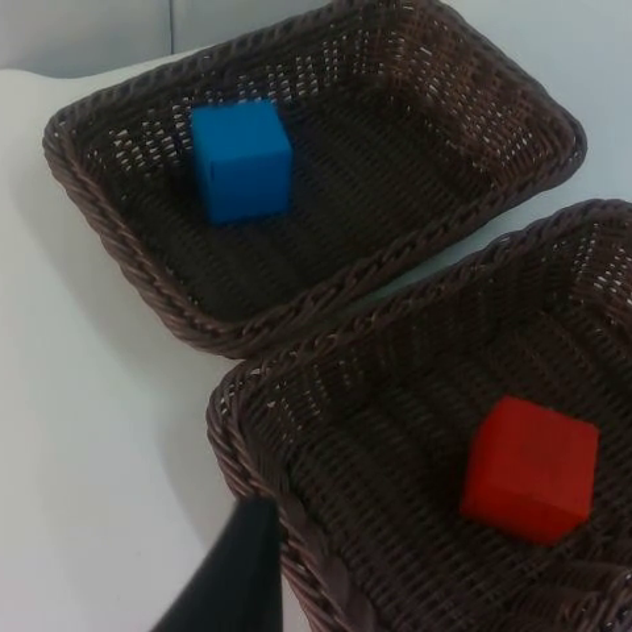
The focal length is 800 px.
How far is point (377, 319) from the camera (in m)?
0.42
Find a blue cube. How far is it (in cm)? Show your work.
Position in the image: (241, 144)
Edges: (236, 104), (250, 217)
Size in pixels = √((250 - 236)² + (217 - 104)²) = 114 px
Real size ≈ 6.8 cm
Distance = focal length × real size / size in pixels = 800 × 6.8 / 114 = 47.7 cm
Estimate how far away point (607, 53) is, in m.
0.66
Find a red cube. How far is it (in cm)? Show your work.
Position in the image: (533, 454)
Edges: (511, 534), (555, 413)
Size in pixels = √((555 - 511)² + (534 - 413)²) = 129 px
Real size ≈ 6.6 cm
Distance = focal length × real size / size in pixels = 800 × 6.6 / 129 = 40.9 cm
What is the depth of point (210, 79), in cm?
50.3
